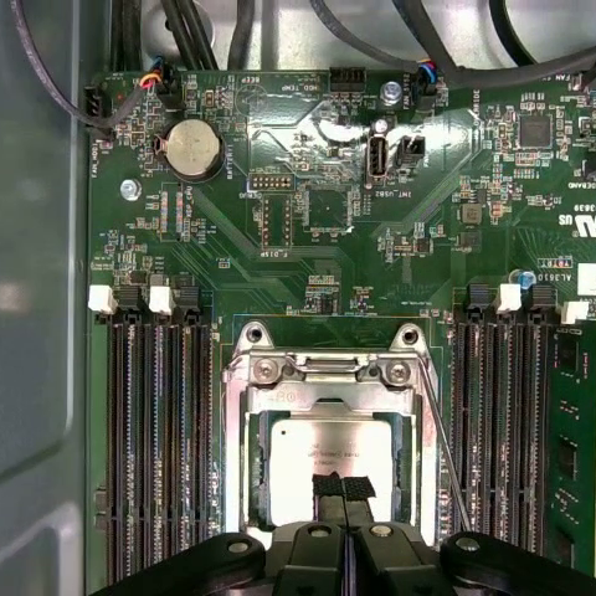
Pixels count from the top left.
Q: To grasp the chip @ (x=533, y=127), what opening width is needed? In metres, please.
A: 0.011 metres
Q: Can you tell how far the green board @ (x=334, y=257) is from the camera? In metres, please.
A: 0.177 metres
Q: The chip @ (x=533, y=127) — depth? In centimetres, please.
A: 17.5 centimetres
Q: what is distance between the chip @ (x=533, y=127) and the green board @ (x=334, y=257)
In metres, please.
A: 0.085 metres
